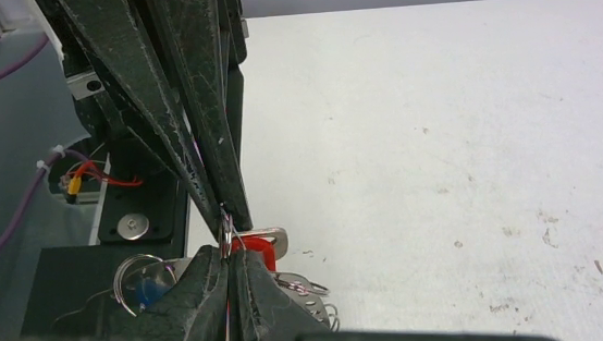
The distance between the lens and the point at (270, 163) is 0.48 meters.
Relative to the camera, the point at (484, 245) sits at a depth of 0.43 meters.
Seen from the camera, of the point at (137, 186) and the point at (161, 86) the further one is the point at (137, 186).
From where the picture was taken, the point at (48, 150) is about 0.49 meters away.
The distance from the camera to the point at (335, 126) exceeds that to the point at (432, 269) by 0.11 meters.
